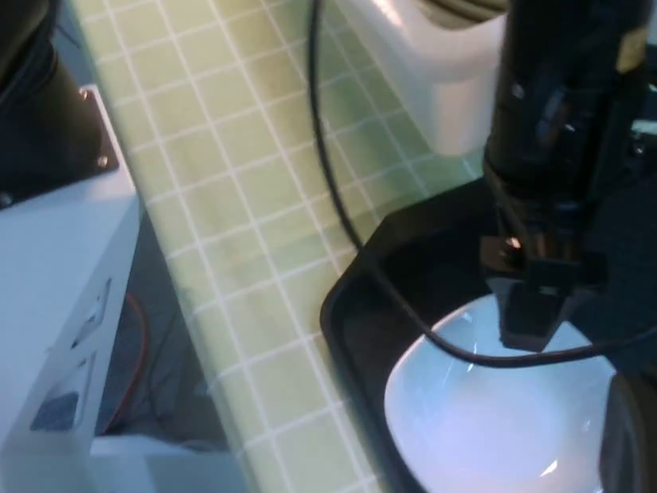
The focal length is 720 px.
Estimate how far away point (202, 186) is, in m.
0.512
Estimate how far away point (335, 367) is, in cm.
44.9
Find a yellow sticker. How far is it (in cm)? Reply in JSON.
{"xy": [631, 50], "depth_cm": 27.7}
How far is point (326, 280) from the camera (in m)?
0.476
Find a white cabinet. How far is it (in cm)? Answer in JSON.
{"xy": [5, 318], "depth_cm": 50.9}
